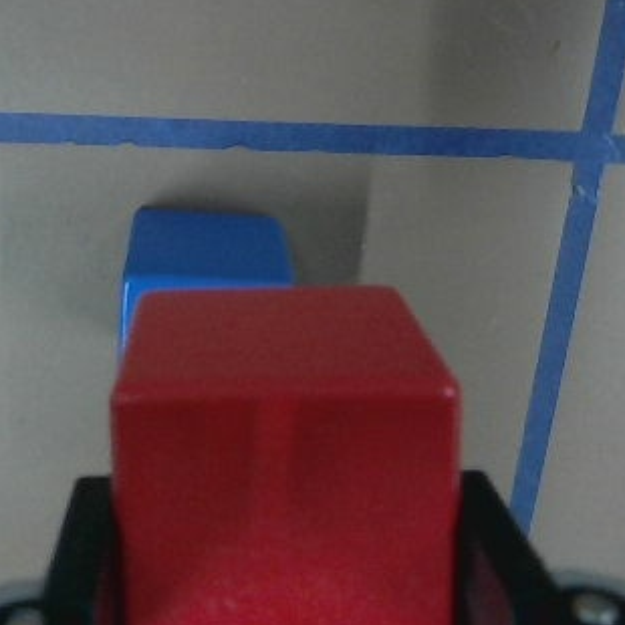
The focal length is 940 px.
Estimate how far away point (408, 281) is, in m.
0.319
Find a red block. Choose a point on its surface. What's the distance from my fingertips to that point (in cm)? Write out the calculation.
Where the fingertips would meet: pixel (278, 523), depth: about 16.0 cm
Red block: pixel (283, 418), depth: about 13.1 cm
Ahead = object depth - fingertip depth = 13.1 - 16.0 = -2.9 cm
Right of the fingertips: about -0.2 cm
Down from the fingertips: about -2.5 cm
Total distance = sqrt(ahead^2 + right^2 + down^2) = sqrt((-2.9)^2 + (-0.2)^2 + (-2.5)^2) = 3.8 cm
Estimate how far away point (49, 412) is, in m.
0.335
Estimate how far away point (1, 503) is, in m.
0.349
